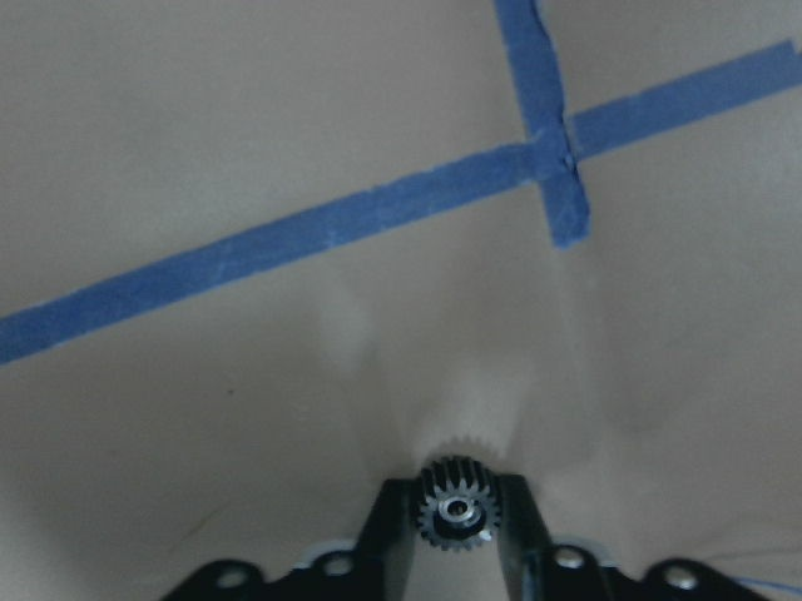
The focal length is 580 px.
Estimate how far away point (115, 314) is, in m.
0.133
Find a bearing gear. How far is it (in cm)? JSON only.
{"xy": [455, 493], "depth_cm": 14.5}
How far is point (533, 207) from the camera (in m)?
0.132
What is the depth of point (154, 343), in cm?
13.6
